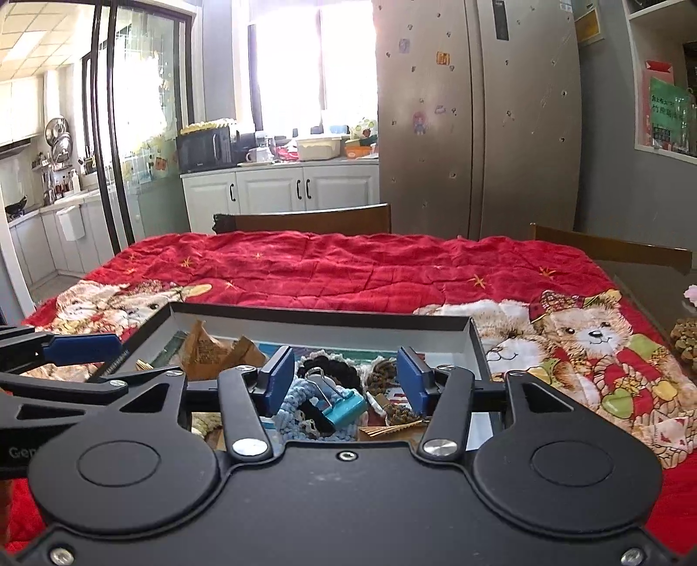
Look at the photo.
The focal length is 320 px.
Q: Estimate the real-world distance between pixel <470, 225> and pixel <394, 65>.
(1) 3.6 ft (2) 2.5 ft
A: (2)
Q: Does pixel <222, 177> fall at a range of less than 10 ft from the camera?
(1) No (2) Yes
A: (2)
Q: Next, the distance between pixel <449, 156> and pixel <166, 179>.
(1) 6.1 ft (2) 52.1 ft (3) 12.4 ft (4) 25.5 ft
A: (1)
